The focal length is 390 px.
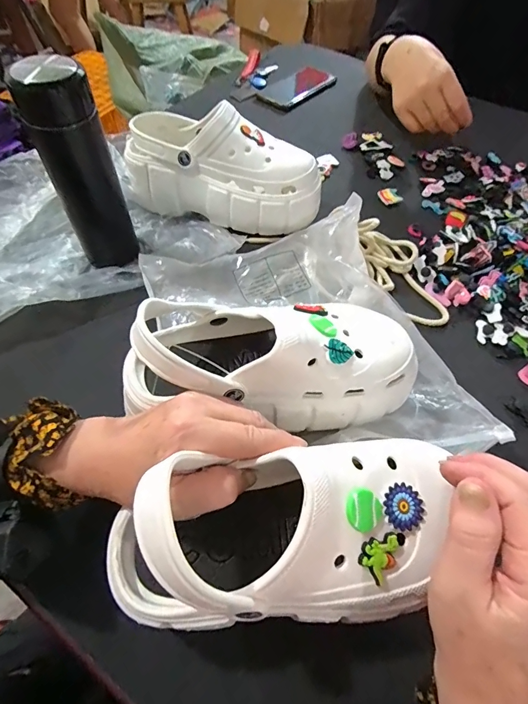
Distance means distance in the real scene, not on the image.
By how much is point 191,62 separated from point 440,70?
37.28 inches

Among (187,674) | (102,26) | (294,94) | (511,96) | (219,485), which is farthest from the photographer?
(102,26)

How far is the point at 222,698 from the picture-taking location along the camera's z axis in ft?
0.853

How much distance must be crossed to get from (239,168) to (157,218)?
13.3cm

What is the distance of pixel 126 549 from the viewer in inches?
9.48

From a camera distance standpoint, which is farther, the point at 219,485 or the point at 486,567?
the point at 219,485

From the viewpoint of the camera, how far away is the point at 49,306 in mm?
440

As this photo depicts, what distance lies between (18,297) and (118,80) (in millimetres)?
956

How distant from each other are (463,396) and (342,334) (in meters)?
0.140

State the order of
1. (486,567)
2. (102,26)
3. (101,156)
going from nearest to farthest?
(486,567) < (101,156) < (102,26)

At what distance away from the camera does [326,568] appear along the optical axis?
0.703ft

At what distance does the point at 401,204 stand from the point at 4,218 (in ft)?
1.687

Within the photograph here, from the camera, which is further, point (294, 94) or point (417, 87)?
point (294, 94)

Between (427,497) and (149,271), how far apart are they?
1.119 feet

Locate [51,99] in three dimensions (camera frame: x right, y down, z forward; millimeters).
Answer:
(-169, -200, 307)

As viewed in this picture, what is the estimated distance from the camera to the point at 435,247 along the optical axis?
18.63 inches

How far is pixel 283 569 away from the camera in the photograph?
0.202 metres

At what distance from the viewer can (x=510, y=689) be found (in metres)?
0.176

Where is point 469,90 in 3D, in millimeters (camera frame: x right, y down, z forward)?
(428, -547, 810)

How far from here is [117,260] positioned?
48.1 cm

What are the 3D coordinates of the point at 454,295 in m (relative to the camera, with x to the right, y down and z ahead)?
(0.215, -0.064, 0.439)

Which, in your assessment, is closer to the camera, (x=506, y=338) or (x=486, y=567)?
(x=486, y=567)

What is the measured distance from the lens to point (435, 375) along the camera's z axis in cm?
37.5
